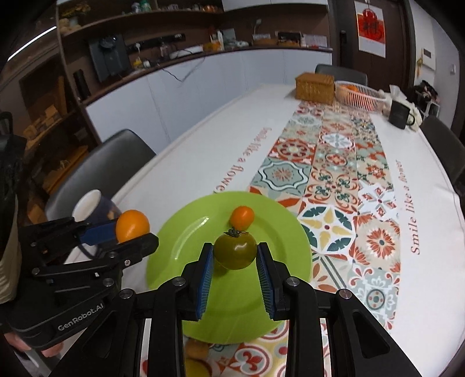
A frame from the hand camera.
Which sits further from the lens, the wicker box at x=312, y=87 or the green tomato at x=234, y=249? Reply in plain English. The more distant is the wicker box.
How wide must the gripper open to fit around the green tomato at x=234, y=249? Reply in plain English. About 1.1 inches across.
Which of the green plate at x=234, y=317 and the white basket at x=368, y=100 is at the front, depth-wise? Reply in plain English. The closer one is the green plate.
